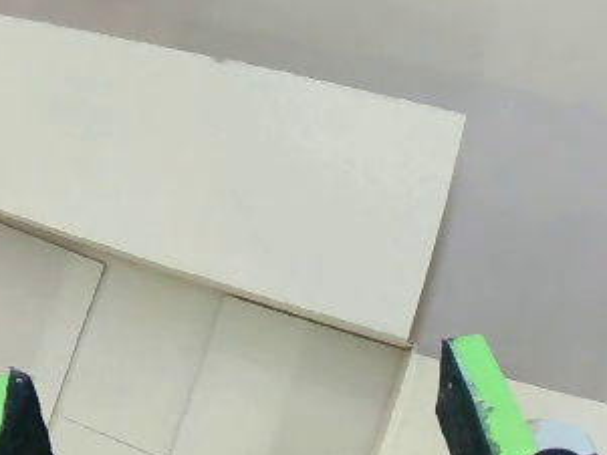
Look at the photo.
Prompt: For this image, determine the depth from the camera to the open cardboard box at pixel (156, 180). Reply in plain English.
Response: It's about 0.398 m away.

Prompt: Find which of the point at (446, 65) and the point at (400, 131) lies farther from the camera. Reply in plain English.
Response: My answer is the point at (446, 65).

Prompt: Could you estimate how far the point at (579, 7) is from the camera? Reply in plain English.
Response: 0.492 m or so.

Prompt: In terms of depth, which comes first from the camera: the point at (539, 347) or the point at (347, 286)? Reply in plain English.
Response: I'd say the point at (347, 286).

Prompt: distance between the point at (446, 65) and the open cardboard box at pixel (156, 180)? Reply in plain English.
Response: It comes to 0.228 m.

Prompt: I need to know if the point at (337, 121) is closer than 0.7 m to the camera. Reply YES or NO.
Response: YES

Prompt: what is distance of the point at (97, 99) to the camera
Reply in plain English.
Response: Close to 0.409 m.

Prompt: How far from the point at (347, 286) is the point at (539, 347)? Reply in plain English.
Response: roughly 0.167 m

